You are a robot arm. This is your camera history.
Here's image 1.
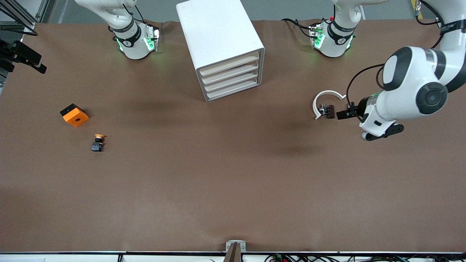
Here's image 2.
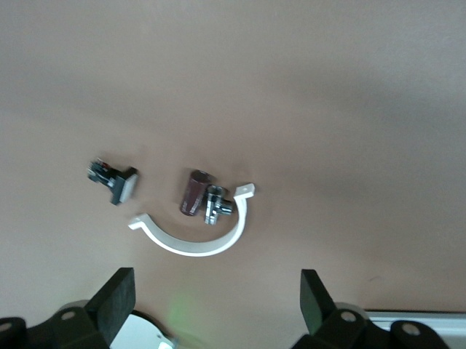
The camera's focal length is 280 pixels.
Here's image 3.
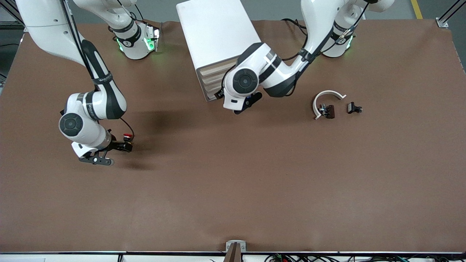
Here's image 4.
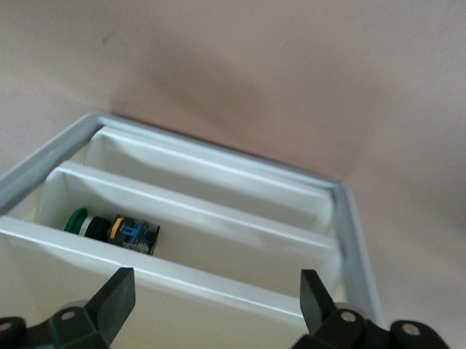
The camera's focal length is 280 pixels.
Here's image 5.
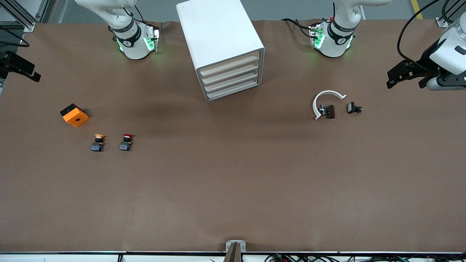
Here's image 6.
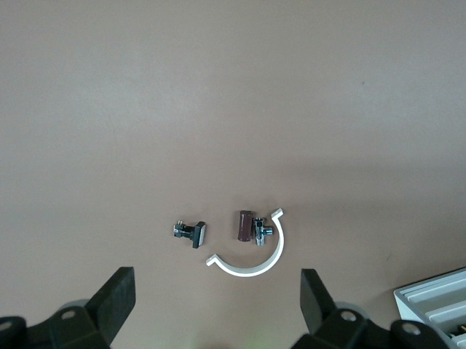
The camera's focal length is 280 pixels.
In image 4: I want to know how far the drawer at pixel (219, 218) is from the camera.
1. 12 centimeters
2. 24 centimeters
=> 2
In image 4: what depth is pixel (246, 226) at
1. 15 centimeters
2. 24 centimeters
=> 2
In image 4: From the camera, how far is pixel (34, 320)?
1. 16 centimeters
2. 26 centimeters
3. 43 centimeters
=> 2
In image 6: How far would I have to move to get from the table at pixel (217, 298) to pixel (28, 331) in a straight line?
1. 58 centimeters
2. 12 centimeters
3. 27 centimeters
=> 1
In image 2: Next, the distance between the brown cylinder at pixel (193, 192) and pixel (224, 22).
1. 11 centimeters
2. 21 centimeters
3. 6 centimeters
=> 2
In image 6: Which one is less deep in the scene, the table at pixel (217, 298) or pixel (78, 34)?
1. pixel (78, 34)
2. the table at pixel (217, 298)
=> 1
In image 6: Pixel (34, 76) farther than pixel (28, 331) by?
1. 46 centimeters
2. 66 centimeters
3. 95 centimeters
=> 1
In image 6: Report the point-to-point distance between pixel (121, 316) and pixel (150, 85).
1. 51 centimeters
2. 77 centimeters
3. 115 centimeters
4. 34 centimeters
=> 1
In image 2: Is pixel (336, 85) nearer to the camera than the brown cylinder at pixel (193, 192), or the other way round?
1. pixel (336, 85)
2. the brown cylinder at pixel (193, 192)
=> 1
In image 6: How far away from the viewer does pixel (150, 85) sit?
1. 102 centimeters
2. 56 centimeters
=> 2
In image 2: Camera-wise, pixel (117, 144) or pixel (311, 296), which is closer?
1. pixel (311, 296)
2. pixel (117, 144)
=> 1
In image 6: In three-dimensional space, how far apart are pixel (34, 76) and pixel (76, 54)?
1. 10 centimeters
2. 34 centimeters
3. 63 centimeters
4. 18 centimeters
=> 1
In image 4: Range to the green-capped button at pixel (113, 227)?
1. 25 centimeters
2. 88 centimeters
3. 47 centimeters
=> 1
